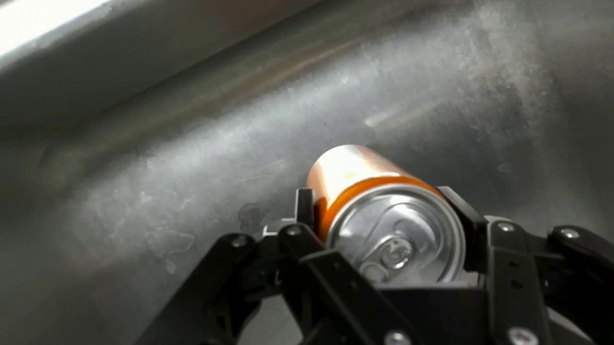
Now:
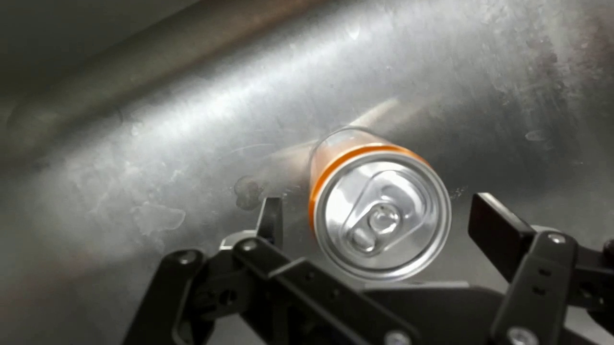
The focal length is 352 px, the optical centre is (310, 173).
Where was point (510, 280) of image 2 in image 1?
on the gripper
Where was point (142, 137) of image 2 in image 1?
[156, 170]
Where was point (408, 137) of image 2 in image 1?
hidden
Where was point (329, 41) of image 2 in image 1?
[322, 86]
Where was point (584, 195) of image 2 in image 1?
[550, 220]
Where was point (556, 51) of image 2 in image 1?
[521, 96]
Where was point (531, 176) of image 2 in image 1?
[503, 203]
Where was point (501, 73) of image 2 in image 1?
[474, 113]
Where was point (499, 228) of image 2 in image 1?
on the gripper
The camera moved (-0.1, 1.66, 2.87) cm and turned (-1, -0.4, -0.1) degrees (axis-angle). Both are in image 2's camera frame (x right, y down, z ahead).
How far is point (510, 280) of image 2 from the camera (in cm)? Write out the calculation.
In image 1: it moves with the camera, so can't triangulate
Estimated depth ≈ 13.2 cm
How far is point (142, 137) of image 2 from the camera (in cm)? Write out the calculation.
In image 1: (156, 170)
Lens distortion: small
Corrected for the turn = (156, 170) rotated by (1, 0.4, 0.1) degrees = (159, 164)
Shift in y = 164 − 137 = 27 px
Pixels from centre = 164 − 173 = -9 px
Depth = (focal length × move down − pixels from centre × move ahead) ÷ shift = (352 × 1.66 − (-9) × 2.87) ÷ 27 = (584.32 − (-25.83)) ÷ 27 = 610.15 ÷ 27 = 22.6 cm
